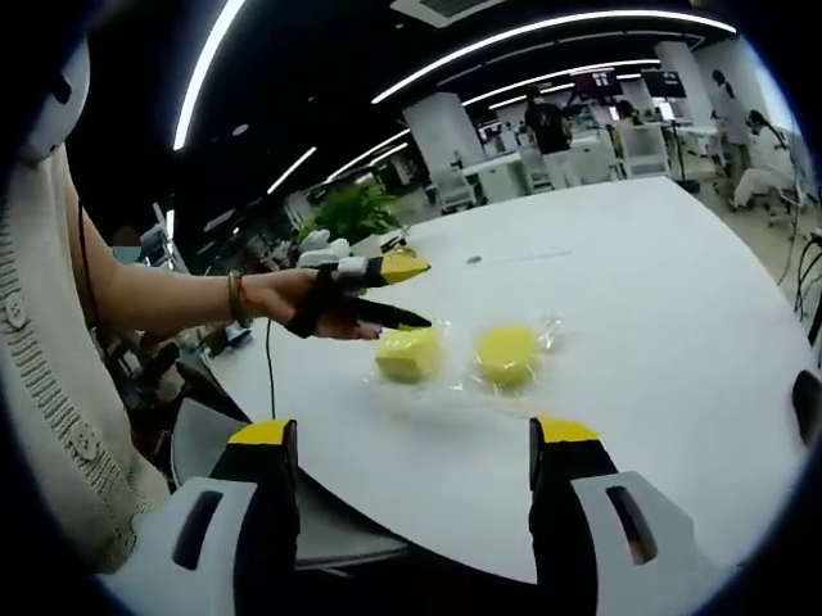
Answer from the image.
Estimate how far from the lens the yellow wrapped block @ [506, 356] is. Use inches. 12.3
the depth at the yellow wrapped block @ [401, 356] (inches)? 15.9
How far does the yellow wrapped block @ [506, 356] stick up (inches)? 1.5
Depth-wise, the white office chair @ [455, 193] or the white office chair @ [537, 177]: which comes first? white office chair @ [537, 177]
